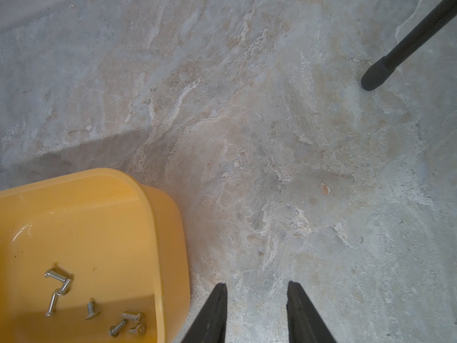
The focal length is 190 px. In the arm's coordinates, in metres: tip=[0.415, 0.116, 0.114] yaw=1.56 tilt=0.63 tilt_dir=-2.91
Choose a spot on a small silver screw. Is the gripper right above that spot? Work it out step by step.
Small silver screw: at (136, 317)
Where the gripper would land: (275, 251)
Error right in the picture ≈ -0.144 m
Error up in the picture ≈ -0.067 m
Picture right, in the arm's axes = (cos(yaw), sin(yaw)) = (cos(1.56), sin(1.56)) = (0.011, 1.000)
Picture up, in the arm's axes = (-sin(yaw), cos(yaw)) = (-1.000, 0.011)
Move = error right × picture right + error up × picture up = -0.144 × (0.011, 1.000) + (-0.067) × (-1.000, 0.011) = (0.065, -0.145) m
New position = tip + move = (0.415, 0.116) + (0.065, -0.145) = (0.480, -0.029) m
Length of the move = √(0.065² + (-0.145)²) = 0.159 m
Lined up (within 0.02 m)? 0.159 ≥ 0.02, so no
